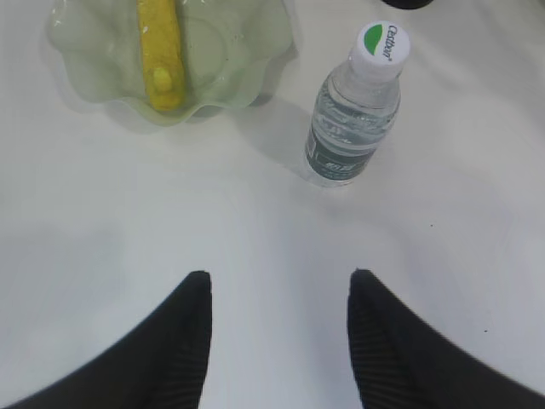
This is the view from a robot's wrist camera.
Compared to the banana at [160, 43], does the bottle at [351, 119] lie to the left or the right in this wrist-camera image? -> Right.
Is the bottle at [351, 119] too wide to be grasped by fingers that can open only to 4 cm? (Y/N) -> Y.
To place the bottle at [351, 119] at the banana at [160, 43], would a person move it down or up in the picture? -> Up.
